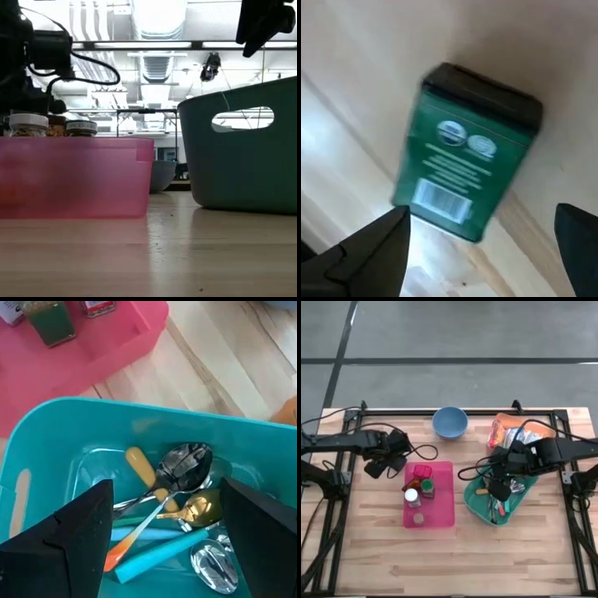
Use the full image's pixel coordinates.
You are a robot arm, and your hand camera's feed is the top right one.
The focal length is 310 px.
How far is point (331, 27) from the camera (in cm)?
16.7
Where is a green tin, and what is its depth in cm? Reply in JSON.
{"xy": [467, 151], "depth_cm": 14.7}
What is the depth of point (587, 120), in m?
0.152
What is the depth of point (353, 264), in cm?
6.5
